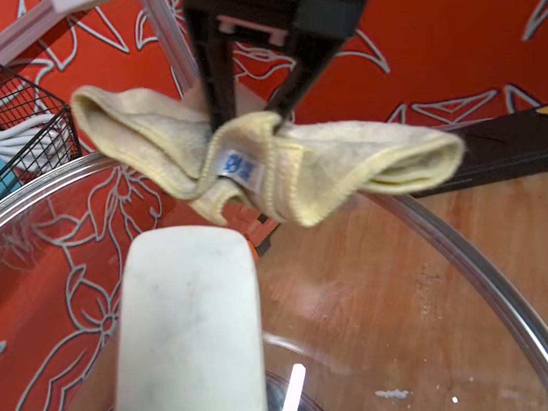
Estimate how far the point at (206, 249) lies from the point at (156, 379) in the physical scene.
A. 5.5 inches B. 2.8 inches C. 0.7 inches D. 1.4 inches
D.
Do you think the point at (268, 121) or the point at (436, 71) is closer to the camera?
A. the point at (436, 71) B. the point at (268, 121)
B.
3 inches — is the point at (206, 249) closer than that to the camera?
A. Yes B. No
B.
